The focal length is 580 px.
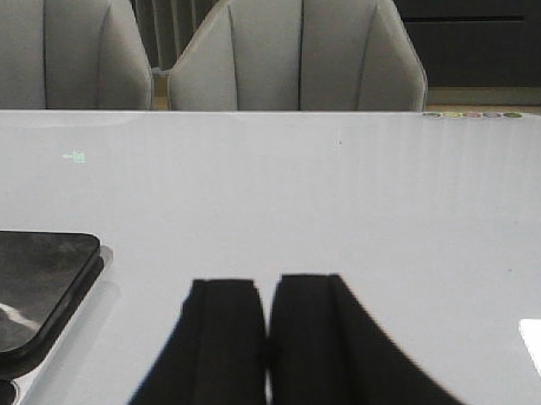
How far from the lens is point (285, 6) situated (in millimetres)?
1125

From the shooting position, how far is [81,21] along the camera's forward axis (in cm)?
112.6

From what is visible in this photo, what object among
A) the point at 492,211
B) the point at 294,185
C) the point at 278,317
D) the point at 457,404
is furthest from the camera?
the point at 294,185

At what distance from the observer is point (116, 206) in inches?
23.44

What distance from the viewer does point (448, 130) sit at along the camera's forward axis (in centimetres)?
78.1

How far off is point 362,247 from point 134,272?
0.20 m

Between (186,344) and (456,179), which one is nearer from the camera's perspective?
(186,344)

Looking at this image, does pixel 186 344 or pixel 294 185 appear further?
pixel 294 185

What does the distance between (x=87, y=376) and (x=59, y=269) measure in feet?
0.28

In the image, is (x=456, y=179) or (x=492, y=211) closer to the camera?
(x=492, y=211)

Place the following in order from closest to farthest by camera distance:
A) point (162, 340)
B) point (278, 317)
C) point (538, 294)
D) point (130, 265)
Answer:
point (278, 317) → point (162, 340) → point (538, 294) → point (130, 265)

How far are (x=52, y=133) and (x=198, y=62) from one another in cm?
36.7

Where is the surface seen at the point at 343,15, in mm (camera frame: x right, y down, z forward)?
(139, -354, 1086)

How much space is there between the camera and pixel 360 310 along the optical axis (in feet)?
0.34

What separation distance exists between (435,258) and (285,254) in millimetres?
126

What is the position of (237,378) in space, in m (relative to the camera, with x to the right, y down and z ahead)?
(-0.005, 0.025, 0.085)

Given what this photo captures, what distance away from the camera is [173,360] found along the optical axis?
0.09 meters

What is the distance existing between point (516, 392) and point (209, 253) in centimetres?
25.7

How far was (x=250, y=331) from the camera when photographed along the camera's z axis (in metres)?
0.10

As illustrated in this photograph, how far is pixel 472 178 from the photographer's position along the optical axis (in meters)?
0.64

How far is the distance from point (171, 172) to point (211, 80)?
0.47m

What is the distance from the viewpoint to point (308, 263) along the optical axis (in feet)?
1.62

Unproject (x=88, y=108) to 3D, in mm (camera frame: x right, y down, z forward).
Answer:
(-366, -189, 1153)
